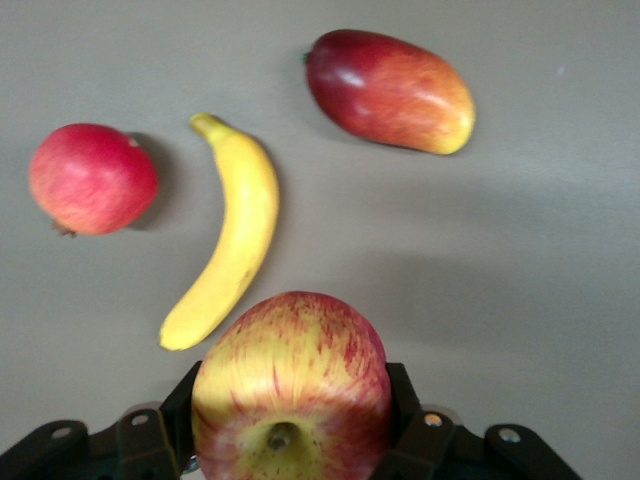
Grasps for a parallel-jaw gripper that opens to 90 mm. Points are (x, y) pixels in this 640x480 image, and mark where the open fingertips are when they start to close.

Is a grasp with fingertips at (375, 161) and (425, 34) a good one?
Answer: Yes

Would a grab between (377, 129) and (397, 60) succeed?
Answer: No

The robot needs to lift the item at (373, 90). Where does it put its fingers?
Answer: [[369, 157], [405, 30]]

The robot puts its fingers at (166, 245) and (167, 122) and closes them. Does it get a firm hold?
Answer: No

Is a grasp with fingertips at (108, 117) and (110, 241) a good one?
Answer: Yes

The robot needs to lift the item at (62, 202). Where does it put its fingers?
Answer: [[92, 115], [106, 241]]

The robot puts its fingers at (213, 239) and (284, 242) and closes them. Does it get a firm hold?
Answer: Yes

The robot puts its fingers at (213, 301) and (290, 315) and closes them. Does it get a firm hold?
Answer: No

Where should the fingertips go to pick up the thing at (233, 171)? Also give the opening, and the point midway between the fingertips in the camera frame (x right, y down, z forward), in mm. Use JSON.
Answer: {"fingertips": [[211, 235], [285, 249]], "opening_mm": 61, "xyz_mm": [-60, -2, 310]}

